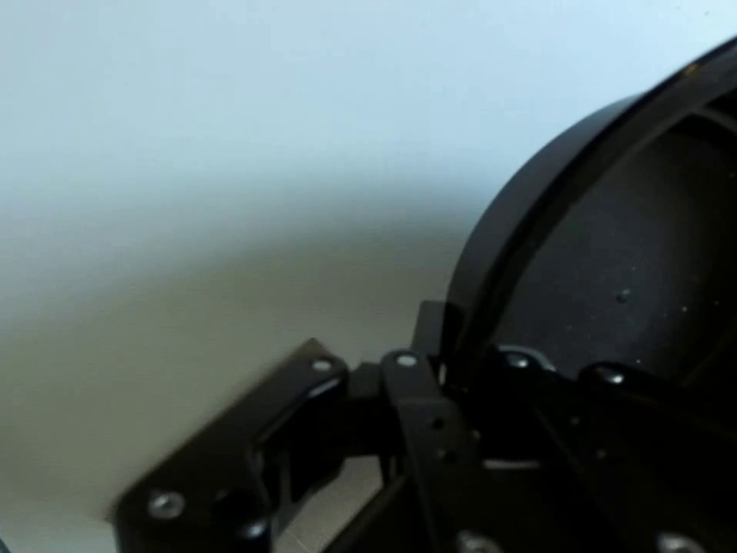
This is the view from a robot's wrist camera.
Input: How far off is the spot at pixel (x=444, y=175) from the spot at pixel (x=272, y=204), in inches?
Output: That's roughly 2.8 inches.
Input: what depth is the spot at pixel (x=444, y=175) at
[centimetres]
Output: Around 22.2 centimetres.
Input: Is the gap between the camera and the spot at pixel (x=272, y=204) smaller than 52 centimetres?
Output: Yep.
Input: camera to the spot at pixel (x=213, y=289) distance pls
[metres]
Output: It's 0.244 metres away.
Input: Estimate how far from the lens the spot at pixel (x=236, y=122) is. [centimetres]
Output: Looks like 21.7 centimetres.
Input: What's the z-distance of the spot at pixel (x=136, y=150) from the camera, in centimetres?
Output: Close to 22.2 centimetres.
